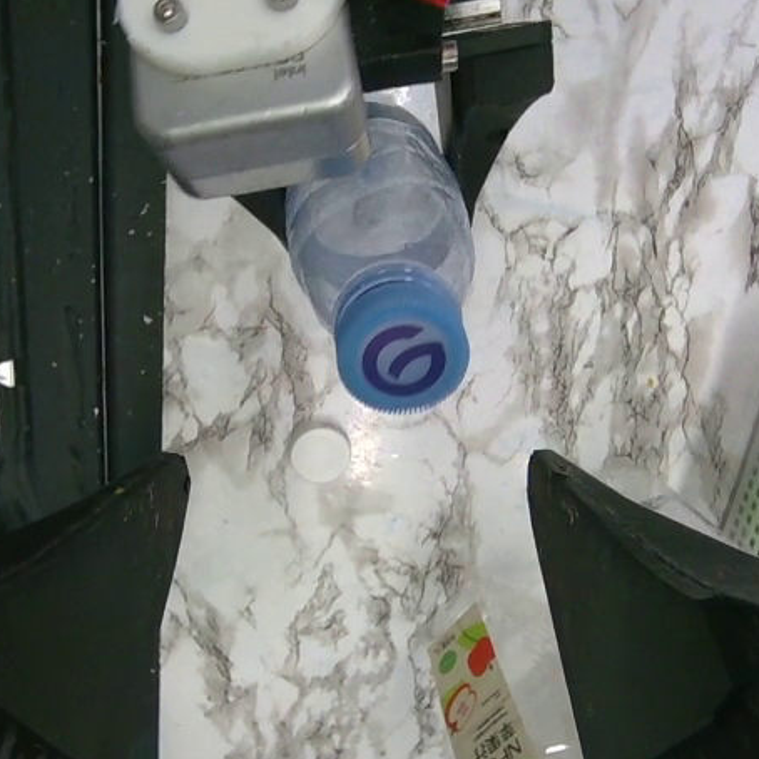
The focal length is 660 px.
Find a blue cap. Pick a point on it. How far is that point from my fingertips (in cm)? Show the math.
Where the fingertips would meet: at (355, 464), depth ~ 14.9 cm
Blue cap: at (398, 333), depth ~ 14.8 cm
Forward = object depth - fingertip depth = 14.8 - 14.9 = -0.1 cm
Right of the fingertips ~ 1.0 cm
Down from the fingertips ~ -3.0 cm
Distance = sqrt(forward**2 + right**2 + down**2) = sqrt((-0.1)**2 + 1.0**2 + (-3.0)**2) = 3.2 cm
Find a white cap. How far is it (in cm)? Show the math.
Position in the image: (320, 453)
Edges: (290, 452), (350, 452)
Apparent size = 350 - 290 = 60 px
Physical size ~ 3.9 cm
Distance from the camera = focal length * physical size / apparent size = 660 * 3.9 / 60 = 42.9 cm
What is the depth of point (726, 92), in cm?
39.5
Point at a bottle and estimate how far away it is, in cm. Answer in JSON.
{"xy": [380, 236], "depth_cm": 17.5}
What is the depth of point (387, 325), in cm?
14.7
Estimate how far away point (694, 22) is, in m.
0.38
